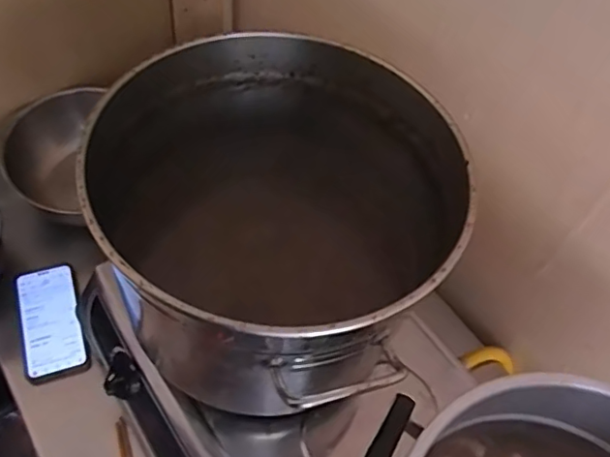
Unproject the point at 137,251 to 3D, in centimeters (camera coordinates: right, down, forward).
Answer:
(-19.9, 2.7, 66.5)

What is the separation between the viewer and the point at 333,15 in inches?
31.90

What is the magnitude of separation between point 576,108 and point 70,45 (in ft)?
2.599

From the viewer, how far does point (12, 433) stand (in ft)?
4.123

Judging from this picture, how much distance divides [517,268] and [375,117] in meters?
0.289

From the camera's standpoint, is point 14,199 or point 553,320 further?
point 14,199

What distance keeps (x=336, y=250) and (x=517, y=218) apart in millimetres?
223

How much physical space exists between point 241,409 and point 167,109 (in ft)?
1.127

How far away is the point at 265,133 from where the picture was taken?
0.681 m

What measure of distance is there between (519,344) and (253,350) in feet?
1.268

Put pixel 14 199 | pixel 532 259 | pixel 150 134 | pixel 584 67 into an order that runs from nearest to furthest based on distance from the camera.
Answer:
1. pixel 584 67
2. pixel 150 134
3. pixel 532 259
4. pixel 14 199

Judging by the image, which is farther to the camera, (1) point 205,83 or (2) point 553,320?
(2) point 553,320

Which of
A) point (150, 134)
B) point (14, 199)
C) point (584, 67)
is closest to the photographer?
point (584, 67)

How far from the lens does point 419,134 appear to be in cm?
63.3

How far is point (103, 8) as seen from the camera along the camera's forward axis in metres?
0.946

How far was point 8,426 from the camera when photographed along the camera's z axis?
4.121ft

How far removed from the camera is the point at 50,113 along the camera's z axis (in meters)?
0.866

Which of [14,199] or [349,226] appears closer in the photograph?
[349,226]

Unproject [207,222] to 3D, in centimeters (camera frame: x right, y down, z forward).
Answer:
(-11.8, -0.8, 68.0)

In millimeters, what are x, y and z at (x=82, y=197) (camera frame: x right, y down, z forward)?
(-187, -27, 466)

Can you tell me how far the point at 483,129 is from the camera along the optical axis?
0.675 meters

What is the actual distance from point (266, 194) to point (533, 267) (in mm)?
344

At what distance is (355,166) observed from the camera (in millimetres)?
641
